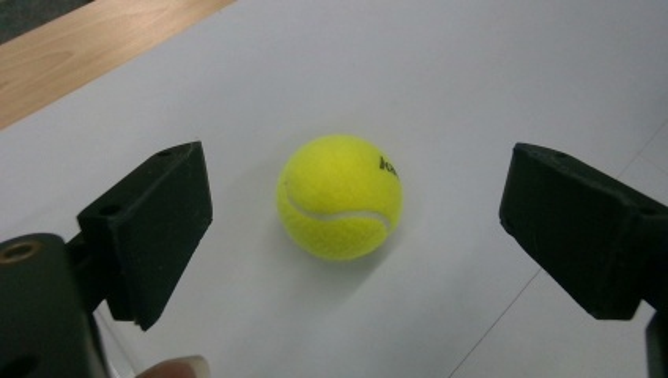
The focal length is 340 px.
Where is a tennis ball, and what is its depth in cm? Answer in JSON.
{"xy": [339, 185], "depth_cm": 15.3}
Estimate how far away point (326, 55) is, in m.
0.262
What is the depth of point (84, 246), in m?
0.065
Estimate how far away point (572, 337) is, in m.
0.196
